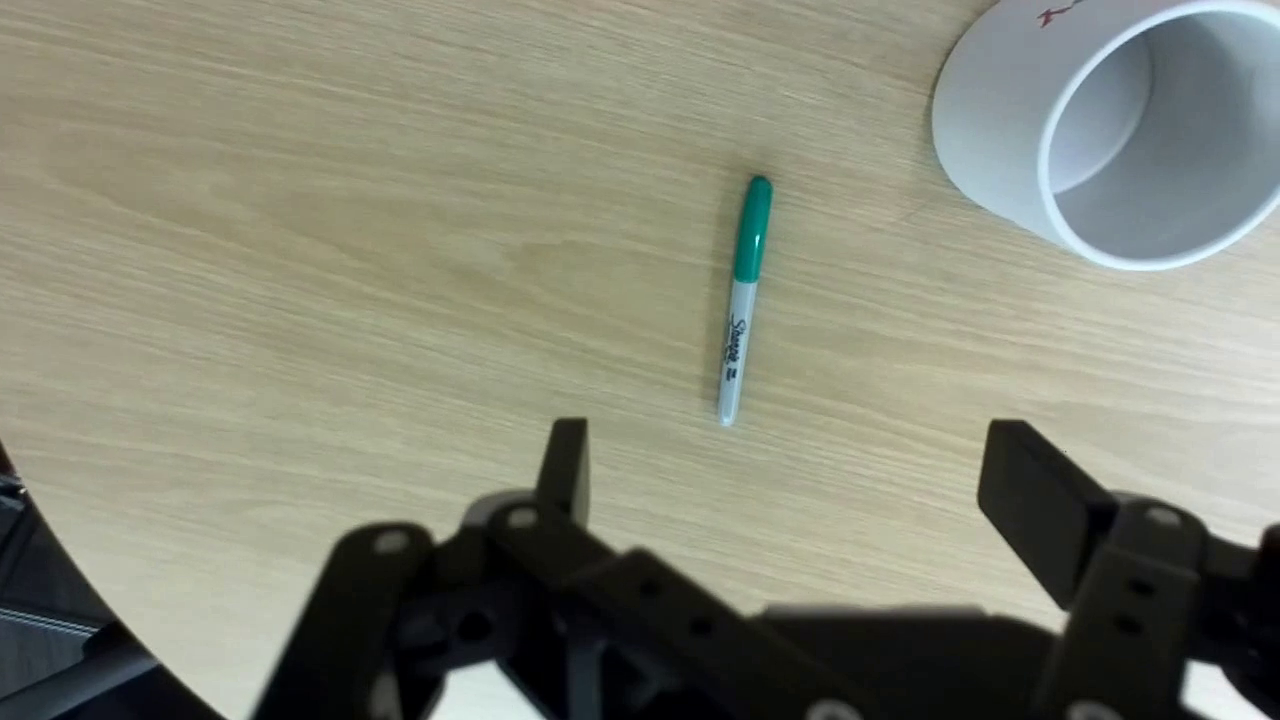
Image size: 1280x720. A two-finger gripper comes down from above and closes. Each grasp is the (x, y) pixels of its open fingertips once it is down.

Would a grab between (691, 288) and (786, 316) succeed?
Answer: Yes

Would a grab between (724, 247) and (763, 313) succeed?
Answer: No

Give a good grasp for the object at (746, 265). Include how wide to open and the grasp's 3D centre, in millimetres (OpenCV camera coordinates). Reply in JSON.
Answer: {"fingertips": [[707, 305], [776, 310]], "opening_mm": 35, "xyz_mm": [49, -28, 375]}

